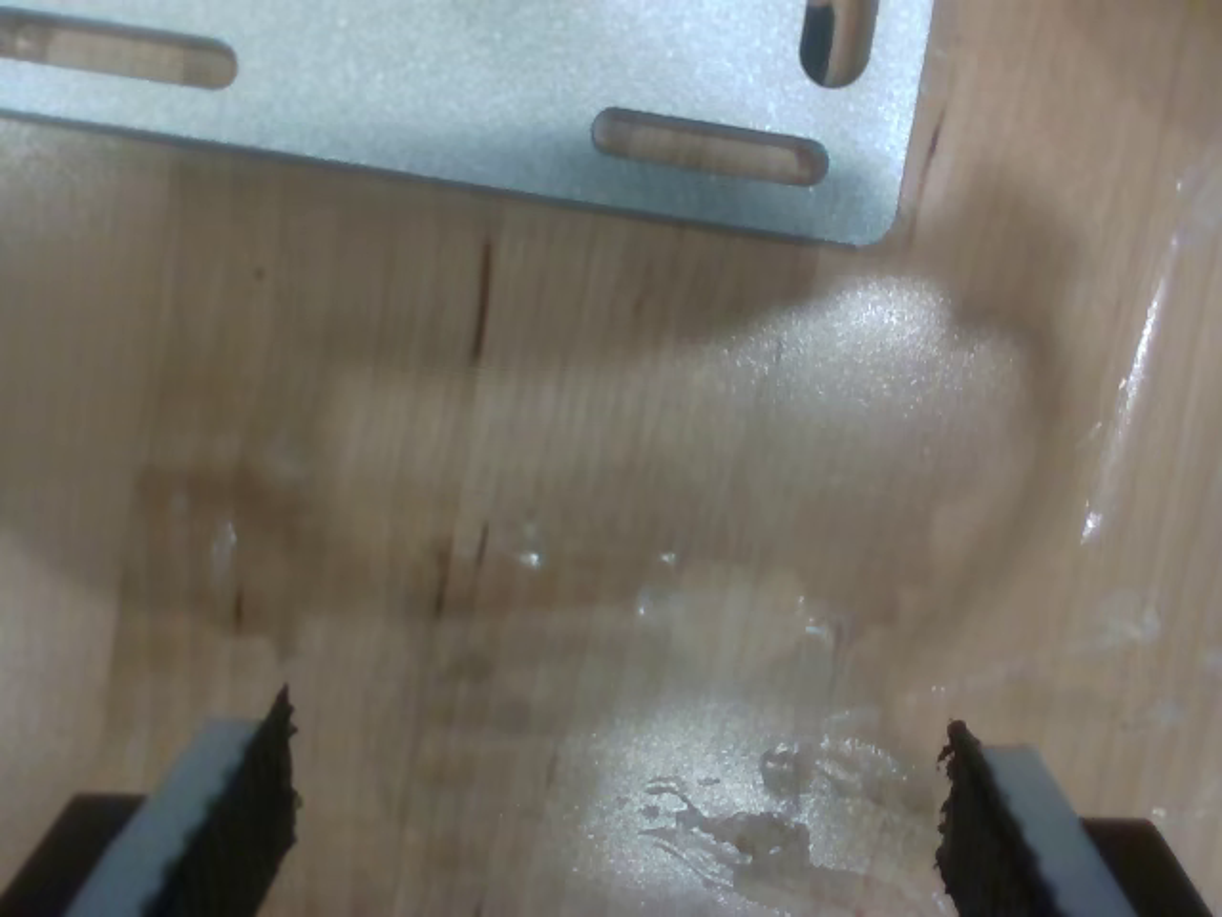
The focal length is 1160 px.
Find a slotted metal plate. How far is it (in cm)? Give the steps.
Pixel: (478, 94)
Opposite edges: (81, 121), (911, 121)
Size in the image = 911 − 81 = 830 px
Physical size ≈ 10.7 cm
Distance = focal length × physical size ÷ size in the image = 1160 × 10.7 ÷ 830 = 15.0 cm
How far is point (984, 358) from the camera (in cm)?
16.6
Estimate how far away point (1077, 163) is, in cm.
16.2
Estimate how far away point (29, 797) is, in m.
0.167
